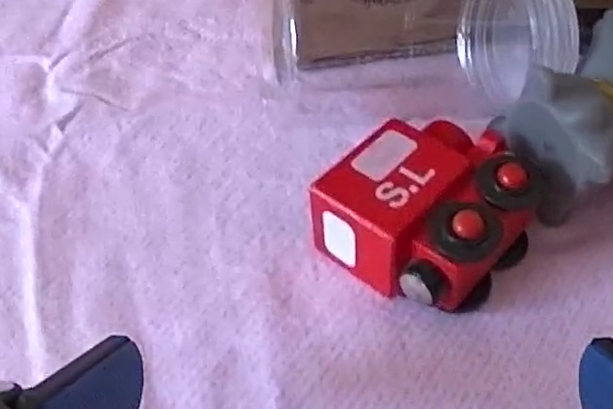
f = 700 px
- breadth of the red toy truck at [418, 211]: 5.9 cm
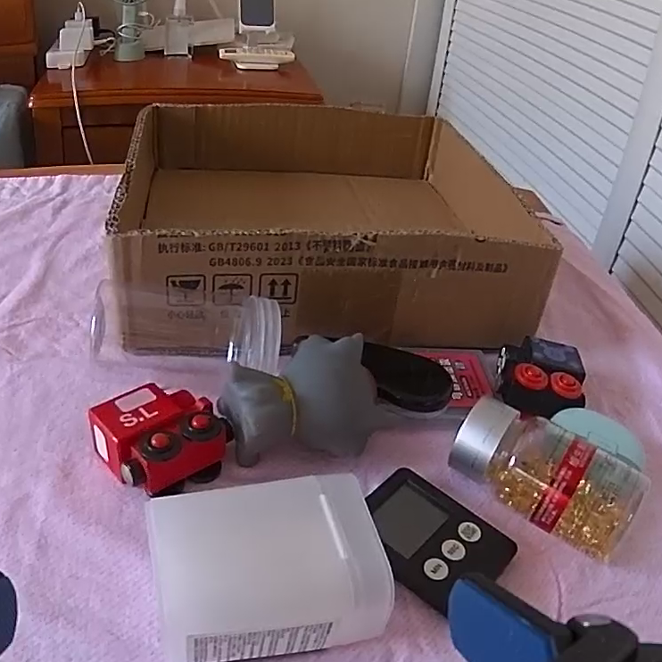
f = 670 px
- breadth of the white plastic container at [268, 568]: 8.3 cm
